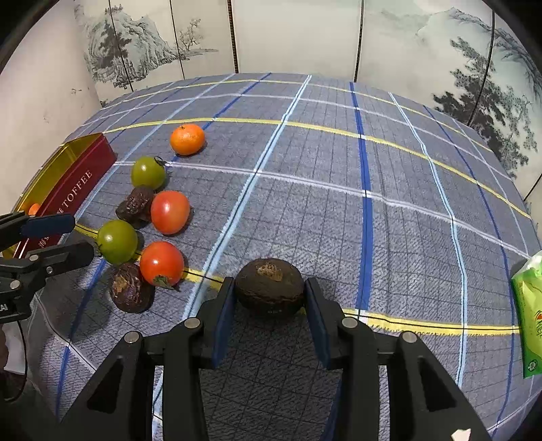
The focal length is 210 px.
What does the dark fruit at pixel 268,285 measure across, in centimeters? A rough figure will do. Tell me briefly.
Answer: Somewhere near 4 cm.
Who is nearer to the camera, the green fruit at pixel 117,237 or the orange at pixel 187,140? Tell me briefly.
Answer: The green fruit.
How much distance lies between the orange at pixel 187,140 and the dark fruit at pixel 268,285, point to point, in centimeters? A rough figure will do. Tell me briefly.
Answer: Close to 18 cm.
